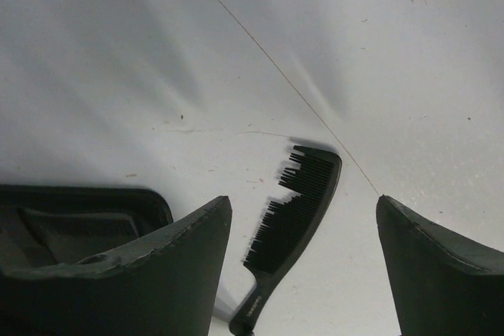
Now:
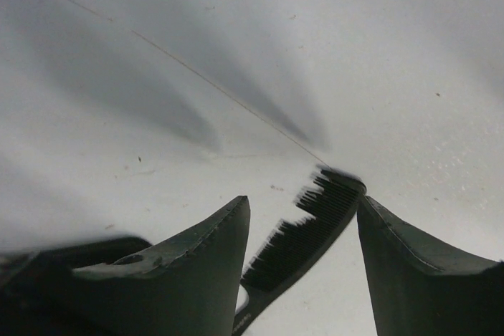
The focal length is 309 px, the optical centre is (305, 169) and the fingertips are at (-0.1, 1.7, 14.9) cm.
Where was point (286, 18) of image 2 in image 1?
[358, 20]
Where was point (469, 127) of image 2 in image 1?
[488, 153]
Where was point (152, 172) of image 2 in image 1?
[190, 131]
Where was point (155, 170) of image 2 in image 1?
[193, 130]
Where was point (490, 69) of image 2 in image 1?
out of view
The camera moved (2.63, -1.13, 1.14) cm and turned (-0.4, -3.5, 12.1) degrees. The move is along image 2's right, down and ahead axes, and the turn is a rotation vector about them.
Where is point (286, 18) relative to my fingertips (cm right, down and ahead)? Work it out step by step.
Match in image 1: (358, 20)
Lens distortion: small
Without the rotation = (358, 20) rotated by (0.4, 3.5, -12.1) degrees = (344, 6)
Shift in x = 344 - 286 = 58 px
Pixels from centre = 344 - 305 = 39 px
Depth = (focal length * move right - pixels from centre * move ahead) / shift = (309 * 2.63 - 39 * 1.14) / 58 = (812.67 - 44.46) / 58 = 768.21 / 58 = 13.2 cm
Right of the camera = (x - centre x) * depth / focal length = (286 - 305) * 13.2 / 309 = -0.8 cm
Down from the camera = (y - centre y) * depth / focal length = (18 - 169) * 13.2 / 309 = -6.5 cm
Offset = (right, down, depth) - fingertips = (-0.8, -6.5, 13.2) - (-0.1, 1.7, 14.9) = (-0.7, -8.2, -1.7) cm
Would closing now pinch that exact spot? no
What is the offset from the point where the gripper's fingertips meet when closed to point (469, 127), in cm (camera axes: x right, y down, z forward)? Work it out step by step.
Match in image 1: (488, 153)
Lens distortion: small
Without the rotation = (488, 153) rotated by (0.4, 3.5, -12.1) degrees = (506, 109)
Shift in x = 506 - 469 = 37 px
Pixels from centre = 506 - 305 = 201 px
Depth = (focal length * move right - pixels from centre * move ahead) / shift = (309 * 2.63 - 201 * 1.14) / 37 = (812.67 - 229.14) / 37 = 583.53 / 37 = 15.8 cm
Right of the camera = (x - centre x) * depth / focal length = (469 - 305) * 15.8 / 309 = 8.4 cm
Down from the camera = (y - centre y) * depth / focal length = (127 - 169) * 15.8 / 309 = -2.1 cm
Offset = (right, down, depth) - fingertips = (8.4, -2.1, 15.8) - (-0.1, 1.7, 14.9) = (8.5, -3.8, 0.9) cm
Would closing now pinch that exact spot? no
